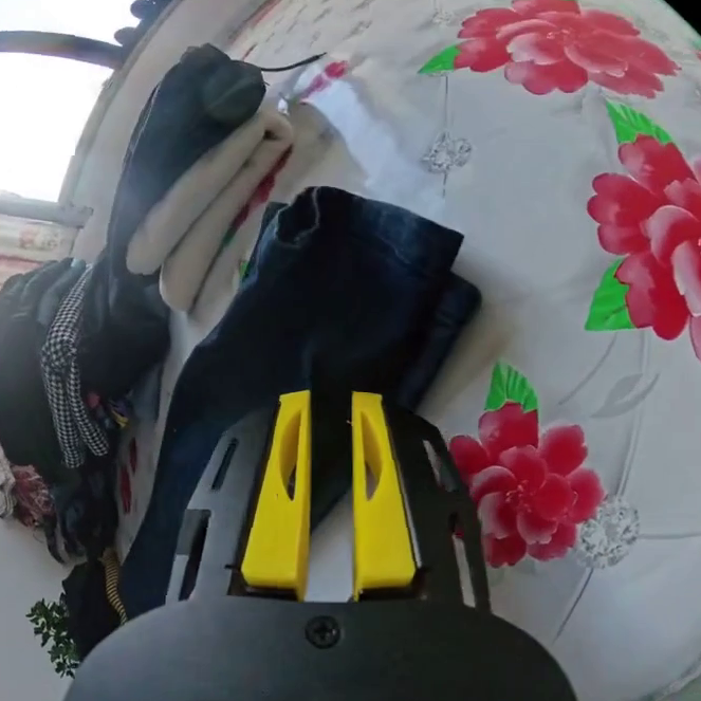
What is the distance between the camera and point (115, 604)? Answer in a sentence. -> The depth of point (115, 604) is 49.8 cm.
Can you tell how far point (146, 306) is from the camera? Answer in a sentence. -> As far as I can tell, point (146, 306) is 41.6 cm from the camera.
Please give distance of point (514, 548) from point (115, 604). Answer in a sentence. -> Measured point to point, point (514, 548) and point (115, 604) are 110.5 cm apart.
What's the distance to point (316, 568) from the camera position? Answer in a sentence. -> The depth of point (316, 568) is 17.6 cm.
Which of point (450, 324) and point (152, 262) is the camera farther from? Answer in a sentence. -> Between point (152, 262) and point (450, 324), the one that lies farther from the camera is point (152, 262).
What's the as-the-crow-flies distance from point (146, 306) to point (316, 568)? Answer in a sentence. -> In the real scene, point (146, 306) and point (316, 568) are separated by 45.7 cm, point to point.
